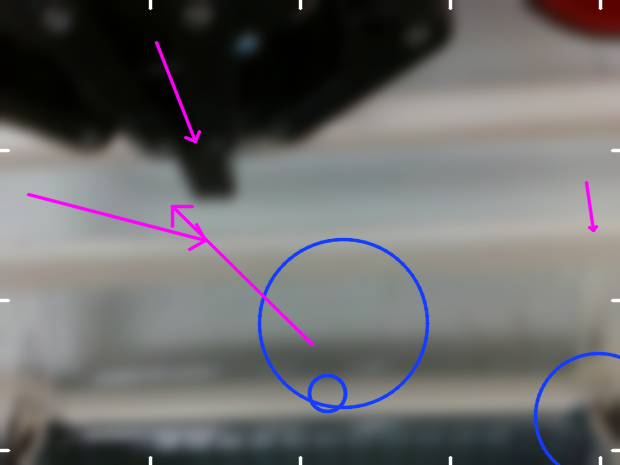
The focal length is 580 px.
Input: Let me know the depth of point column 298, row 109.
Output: About 0.133 m.
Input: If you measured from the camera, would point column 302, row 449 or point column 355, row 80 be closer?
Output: Point column 355, row 80.
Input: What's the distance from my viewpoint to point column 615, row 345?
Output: About 0.437 m.
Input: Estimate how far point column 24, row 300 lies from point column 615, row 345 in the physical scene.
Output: About 0.434 m.
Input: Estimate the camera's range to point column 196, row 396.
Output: About 0.469 m.
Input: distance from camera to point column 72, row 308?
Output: About 0.439 m.
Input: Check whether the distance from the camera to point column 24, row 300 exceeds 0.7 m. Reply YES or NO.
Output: NO.
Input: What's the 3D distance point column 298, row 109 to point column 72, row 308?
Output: About 0.361 m.
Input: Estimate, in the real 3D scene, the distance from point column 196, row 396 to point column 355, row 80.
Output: About 0.395 m.
